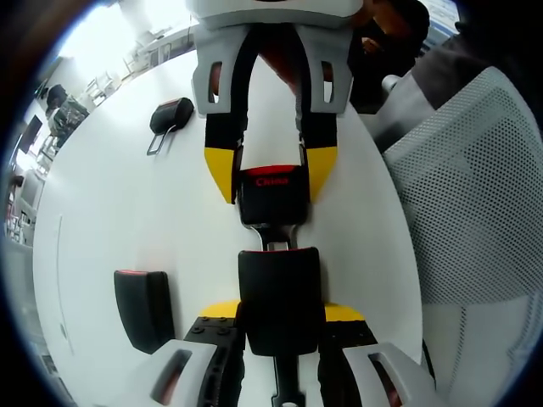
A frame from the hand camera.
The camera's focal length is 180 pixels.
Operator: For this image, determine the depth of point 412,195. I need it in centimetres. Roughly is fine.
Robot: 15 centimetres
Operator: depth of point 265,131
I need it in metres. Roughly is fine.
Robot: 0.17 metres
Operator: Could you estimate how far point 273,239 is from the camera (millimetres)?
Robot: 126 millimetres
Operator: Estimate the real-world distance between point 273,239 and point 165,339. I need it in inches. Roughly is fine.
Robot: 5 inches
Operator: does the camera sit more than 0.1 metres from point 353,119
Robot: Yes
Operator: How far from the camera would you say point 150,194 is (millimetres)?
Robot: 150 millimetres
